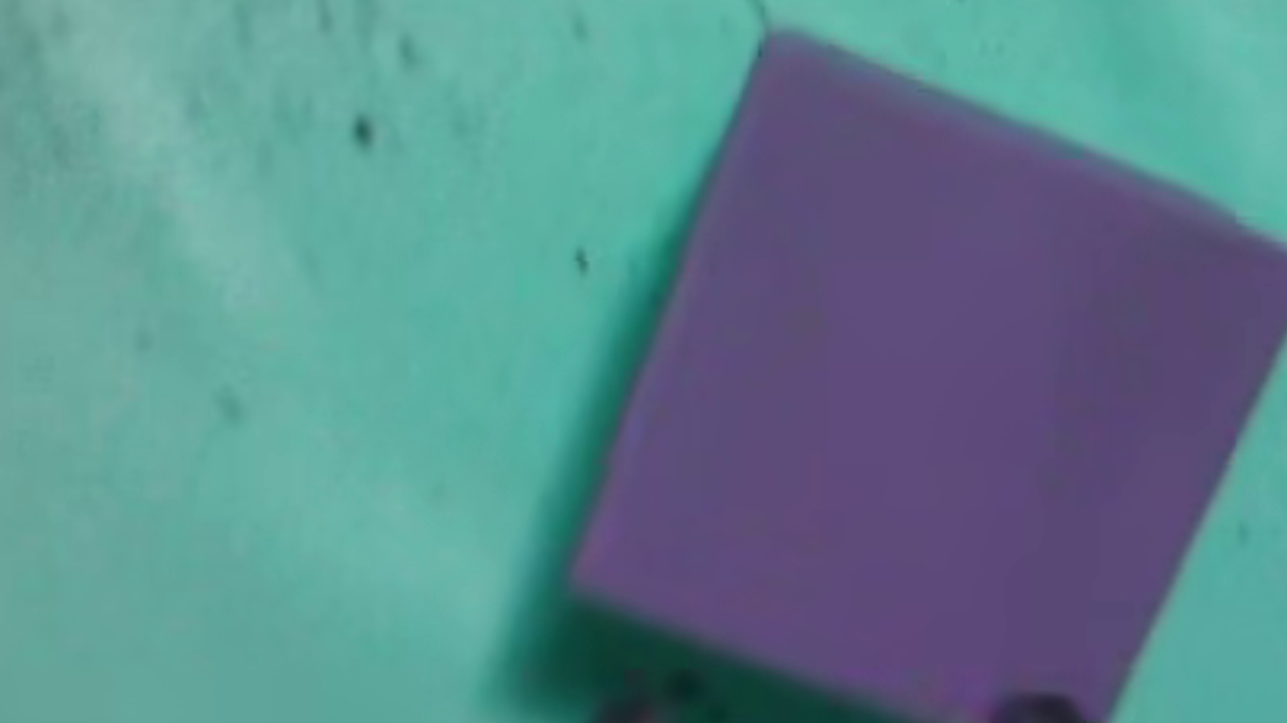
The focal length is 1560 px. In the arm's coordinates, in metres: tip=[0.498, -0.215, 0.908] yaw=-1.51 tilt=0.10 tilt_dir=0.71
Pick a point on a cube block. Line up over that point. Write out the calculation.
Cube block: at (941, 434)
Where the gripper would land: (835, 502)
Offset right in the image ≈ 0.010 m
Offset up in the image ≈ 0.006 m
Image right, in the arm's axes = (cos(yaw), sin(yaw)) = (cos(-1.51), sin(-1.51)) = (0.061, -0.998)
Image up, in the arm's axes = (-sin(yaw), cos(yaw)) = (0.998, 0.061)
Move = offset right × image right + offset up × image up = 0.010 × (0.061, -0.998) + 0.006 × (0.998, 0.061) = (0.007, -0.010) m
Target = tip + move = (0.498, -0.215) + (0.007, -0.010) = (0.505, -0.225) m
Distance to move = √(0.007² + (-0.010)²) = 0.012 m
Lined up to begin with (within 0.02 m)? 0.012 < 0.02, so yes
